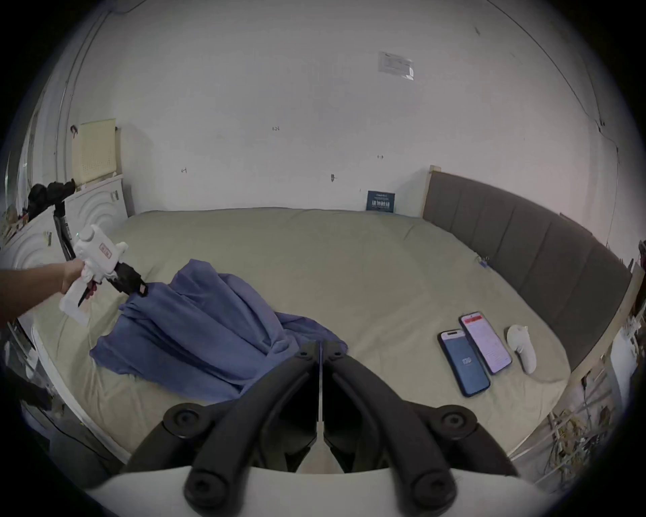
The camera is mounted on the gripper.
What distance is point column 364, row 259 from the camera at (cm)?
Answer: 56.9 centimetres
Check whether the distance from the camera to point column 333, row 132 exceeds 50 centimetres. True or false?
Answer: true
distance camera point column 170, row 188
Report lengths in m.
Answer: 0.991 metres
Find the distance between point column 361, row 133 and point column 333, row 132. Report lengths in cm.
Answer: 15.9 centimetres
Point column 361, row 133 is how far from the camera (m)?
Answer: 0.917 metres
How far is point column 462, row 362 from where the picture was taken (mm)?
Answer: 260 millimetres
